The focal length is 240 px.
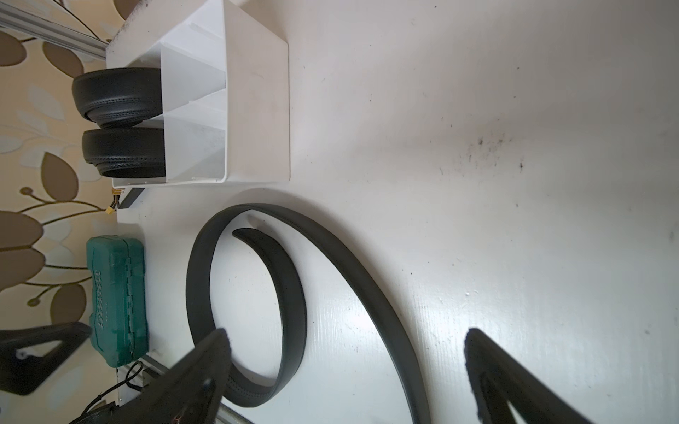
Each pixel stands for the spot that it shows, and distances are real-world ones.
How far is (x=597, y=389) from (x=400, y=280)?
13.3 cm

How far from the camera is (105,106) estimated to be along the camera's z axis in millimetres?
278

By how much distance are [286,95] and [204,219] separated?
0.225 meters

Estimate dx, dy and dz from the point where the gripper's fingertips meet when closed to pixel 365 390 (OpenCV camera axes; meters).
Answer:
(0.023, 0.115, 0.138)

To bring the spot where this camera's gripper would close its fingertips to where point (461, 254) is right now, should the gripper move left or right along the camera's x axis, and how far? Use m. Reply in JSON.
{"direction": "right", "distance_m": 0.094}

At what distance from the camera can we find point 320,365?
26.1 cm

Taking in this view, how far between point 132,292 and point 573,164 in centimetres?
70.0

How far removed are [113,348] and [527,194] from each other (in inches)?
28.79

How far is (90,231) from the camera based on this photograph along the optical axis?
616 millimetres

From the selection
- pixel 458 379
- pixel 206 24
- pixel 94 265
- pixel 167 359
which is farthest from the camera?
pixel 94 265

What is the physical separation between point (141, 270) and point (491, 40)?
66.3 centimetres

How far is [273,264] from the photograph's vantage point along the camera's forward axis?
10.36 inches

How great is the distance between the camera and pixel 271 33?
0.251 metres

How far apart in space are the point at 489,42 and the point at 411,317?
20.9 centimetres

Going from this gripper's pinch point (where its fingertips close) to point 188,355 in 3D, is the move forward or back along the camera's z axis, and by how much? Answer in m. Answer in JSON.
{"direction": "back", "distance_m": 0.018}

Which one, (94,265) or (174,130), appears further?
(94,265)

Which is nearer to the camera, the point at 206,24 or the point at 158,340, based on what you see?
the point at 206,24

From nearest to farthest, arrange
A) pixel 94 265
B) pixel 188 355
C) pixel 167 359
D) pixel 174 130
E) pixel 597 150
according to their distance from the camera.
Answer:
pixel 188 355 < pixel 597 150 < pixel 174 130 < pixel 167 359 < pixel 94 265

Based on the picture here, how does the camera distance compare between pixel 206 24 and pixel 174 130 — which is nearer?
pixel 206 24

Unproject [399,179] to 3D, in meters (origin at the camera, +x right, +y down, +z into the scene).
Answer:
(0.052, -0.025, 0.209)

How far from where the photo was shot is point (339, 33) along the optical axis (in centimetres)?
23.6

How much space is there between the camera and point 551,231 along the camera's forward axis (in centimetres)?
15.8

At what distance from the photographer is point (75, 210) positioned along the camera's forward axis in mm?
597

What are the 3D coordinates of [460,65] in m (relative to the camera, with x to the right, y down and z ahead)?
(0.091, -0.103, 0.182)

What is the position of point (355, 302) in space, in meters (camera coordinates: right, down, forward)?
(0.014, 0.086, 0.237)

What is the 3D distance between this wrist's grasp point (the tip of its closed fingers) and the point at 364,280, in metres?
0.126

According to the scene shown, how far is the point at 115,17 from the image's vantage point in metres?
0.576
